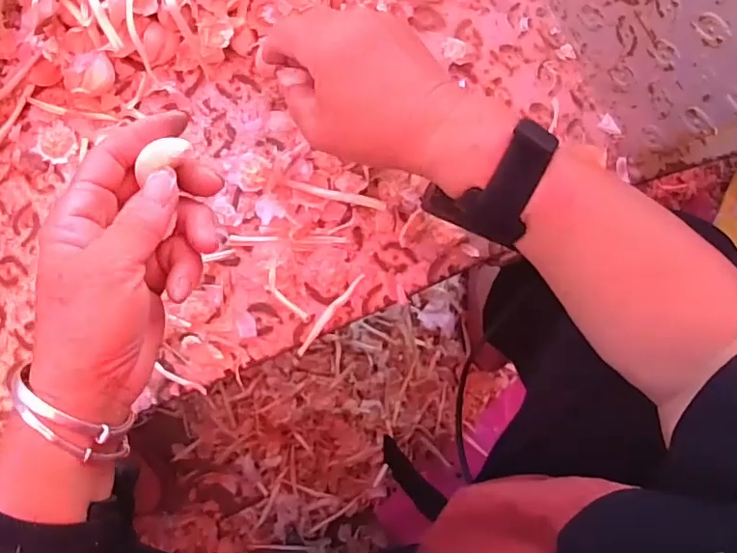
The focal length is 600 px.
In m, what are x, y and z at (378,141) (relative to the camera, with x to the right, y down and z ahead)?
(0.006, -0.066, 0.290)

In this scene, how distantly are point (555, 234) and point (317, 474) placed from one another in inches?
20.88

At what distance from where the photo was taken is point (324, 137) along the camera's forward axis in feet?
0.989

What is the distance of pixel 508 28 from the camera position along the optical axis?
41.8 cm

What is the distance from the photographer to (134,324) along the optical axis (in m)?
0.231

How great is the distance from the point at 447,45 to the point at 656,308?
238mm

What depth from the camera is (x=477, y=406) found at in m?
0.754

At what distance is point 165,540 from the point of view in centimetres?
68.2

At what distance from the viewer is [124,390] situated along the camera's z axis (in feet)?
0.809

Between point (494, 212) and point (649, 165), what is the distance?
0.197m

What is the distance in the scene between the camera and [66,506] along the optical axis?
22.2 cm

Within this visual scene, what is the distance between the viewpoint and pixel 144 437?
69.3 centimetres

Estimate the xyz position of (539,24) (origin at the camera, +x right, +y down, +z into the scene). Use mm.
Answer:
(141, -193, 424)

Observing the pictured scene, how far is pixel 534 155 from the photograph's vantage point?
0.275 m

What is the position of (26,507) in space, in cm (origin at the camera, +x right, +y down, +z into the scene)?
(-14.5, 10.4, 21.4)

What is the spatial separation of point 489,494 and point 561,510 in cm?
6.1
